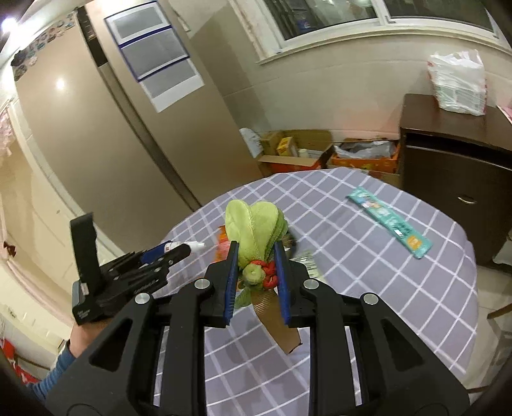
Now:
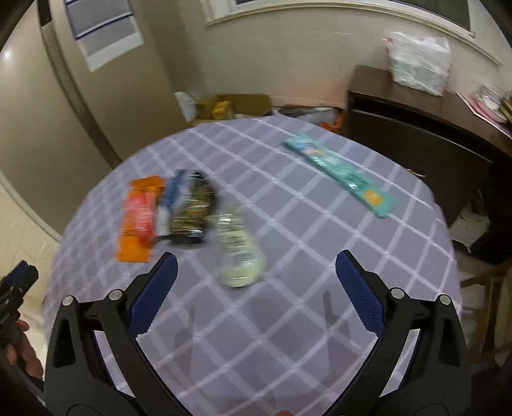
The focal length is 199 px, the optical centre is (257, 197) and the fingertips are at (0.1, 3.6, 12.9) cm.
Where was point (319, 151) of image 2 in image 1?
[375, 204]
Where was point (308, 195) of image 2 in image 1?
[364, 242]
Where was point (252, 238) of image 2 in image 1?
[324, 276]
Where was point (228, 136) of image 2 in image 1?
[301, 188]
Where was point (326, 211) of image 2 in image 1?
[378, 255]
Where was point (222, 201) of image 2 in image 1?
[300, 246]
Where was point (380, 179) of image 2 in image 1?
[422, 226]
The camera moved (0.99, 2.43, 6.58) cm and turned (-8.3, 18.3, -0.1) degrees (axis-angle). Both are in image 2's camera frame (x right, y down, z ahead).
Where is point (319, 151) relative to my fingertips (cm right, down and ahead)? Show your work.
In image 1: (375, 204)
Lens distortion: too large to triangulate
Depth ≈ 21.3 cm
Right of the camera ≈ 7.0 cm
Down from the camera ≈ -5.2 cm
From the fingertips = (right, down, depth) − fingertips = (7.0, -5.2, 21.3) − (0.1, 3.6, 12.9) = (6.9, -8.8, 8.4) cm
Between the fingers? no
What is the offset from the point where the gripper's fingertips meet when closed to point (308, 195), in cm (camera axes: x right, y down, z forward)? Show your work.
In image 1: (364, 242)
Lens distortion: too large to triangulate
Depth ≈ 18.9 cm
Right of the camera ≈ 5.0 cm
Down from the camera ≈ -0.2 cm
From the fingertips = (right, down, depth) − fingertips = (5.0, -0.2, 18.9) − (0.1, 3.6, 12.9) = (4.9, -3.8, 6.0) cm
Between the fingers? no
